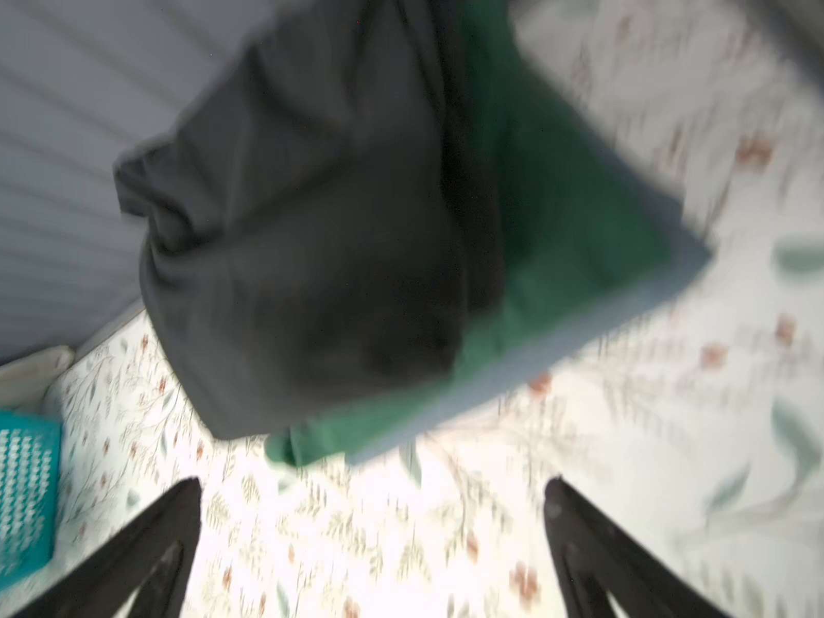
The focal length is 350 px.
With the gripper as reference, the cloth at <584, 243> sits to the right.
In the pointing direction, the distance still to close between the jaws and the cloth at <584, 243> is 0.066 meters.
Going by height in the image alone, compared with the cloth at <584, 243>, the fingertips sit lower.
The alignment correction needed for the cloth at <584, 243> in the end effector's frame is 0.083 meters right and 0.046 meters up.
